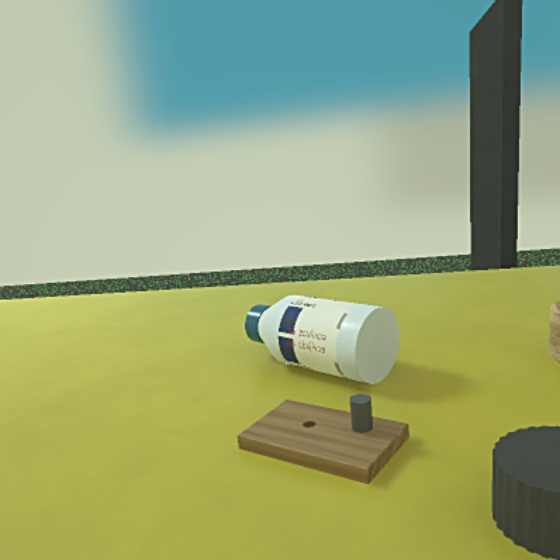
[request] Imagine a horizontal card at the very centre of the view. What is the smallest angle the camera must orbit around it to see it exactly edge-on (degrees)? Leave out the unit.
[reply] 14
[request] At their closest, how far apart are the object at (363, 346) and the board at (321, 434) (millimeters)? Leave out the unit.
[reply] 39
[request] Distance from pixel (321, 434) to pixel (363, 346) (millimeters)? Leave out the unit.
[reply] 79
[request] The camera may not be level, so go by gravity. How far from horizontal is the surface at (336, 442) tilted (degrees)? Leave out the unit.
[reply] 0
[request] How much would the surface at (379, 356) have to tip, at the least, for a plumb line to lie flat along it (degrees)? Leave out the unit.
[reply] 0
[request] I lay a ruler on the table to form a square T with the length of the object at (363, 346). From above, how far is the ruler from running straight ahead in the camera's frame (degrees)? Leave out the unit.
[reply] 43
